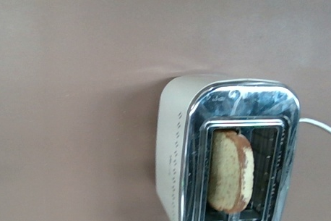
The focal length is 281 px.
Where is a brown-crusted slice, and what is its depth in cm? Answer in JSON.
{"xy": [228, 171], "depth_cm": 35.3}
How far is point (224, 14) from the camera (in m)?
0.484
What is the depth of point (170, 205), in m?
0.443
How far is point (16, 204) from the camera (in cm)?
53.7
